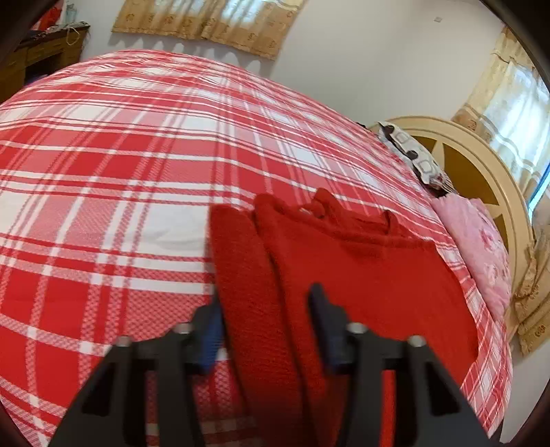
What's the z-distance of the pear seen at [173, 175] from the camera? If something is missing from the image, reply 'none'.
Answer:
none
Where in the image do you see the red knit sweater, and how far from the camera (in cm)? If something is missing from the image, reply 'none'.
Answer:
[360, 275], 17.2 centimetres
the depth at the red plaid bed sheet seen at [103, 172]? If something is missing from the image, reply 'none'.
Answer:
13.0 centimetres
